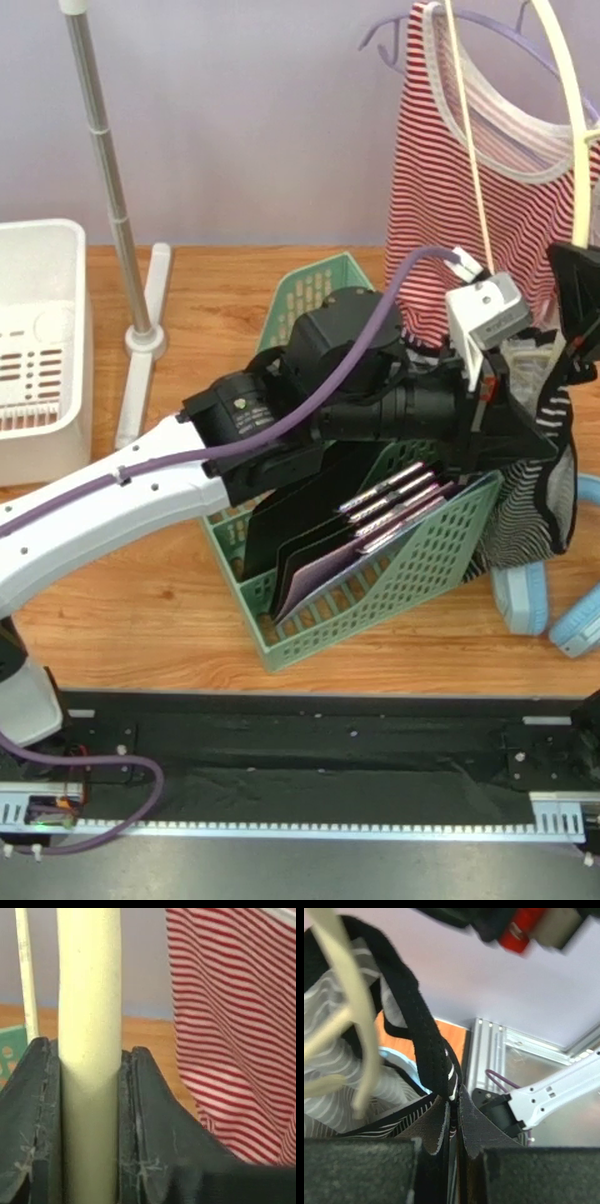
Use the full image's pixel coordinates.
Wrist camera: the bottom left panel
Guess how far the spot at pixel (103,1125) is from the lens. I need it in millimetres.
Looks like 125 mm.
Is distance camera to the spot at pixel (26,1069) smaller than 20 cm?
Yes
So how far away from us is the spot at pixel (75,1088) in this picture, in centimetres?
About 12.5 cm.
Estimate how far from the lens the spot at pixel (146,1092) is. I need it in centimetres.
Roughly 11.4 cm.
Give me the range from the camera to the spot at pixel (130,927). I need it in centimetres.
Roughly 76.4 cm.
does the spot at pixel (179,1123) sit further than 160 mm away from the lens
No
